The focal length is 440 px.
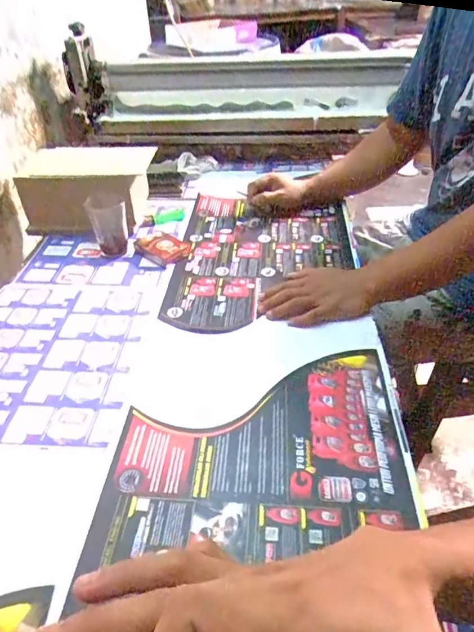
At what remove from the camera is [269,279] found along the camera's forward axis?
73.1 centimetres

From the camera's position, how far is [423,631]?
18.4 cm

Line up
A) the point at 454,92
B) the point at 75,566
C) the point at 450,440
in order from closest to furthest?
the point at 75,566 → the point at 454,92 → the point at 450,440

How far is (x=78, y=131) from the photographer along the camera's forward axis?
116.0 cm

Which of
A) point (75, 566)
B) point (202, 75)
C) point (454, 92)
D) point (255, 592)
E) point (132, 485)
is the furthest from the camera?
point (202, 75)

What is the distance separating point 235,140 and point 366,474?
86.9 centimetres

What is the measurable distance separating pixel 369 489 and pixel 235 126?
0.901 m

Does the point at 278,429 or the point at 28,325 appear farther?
the point at 28,325

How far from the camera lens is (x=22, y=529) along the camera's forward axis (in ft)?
1.399

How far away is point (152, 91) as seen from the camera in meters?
1.147

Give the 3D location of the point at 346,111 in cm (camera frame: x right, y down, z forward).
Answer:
(28.1, -52.5, 111.9)

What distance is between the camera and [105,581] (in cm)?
19.7

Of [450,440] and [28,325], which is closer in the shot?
[28,325]

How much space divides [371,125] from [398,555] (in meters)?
1.067

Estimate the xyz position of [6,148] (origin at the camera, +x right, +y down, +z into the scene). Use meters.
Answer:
(-0.486, -0.353, 0.920)

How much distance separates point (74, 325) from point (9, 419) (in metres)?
0.174

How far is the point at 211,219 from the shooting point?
0.884m

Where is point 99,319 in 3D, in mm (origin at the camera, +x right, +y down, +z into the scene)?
(-207, 6, 658)

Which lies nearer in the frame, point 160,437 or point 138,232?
point 160,437

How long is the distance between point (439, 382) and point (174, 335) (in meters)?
0.546

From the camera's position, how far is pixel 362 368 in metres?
0.565

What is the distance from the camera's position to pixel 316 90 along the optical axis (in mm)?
1170

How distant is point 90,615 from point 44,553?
0.270m
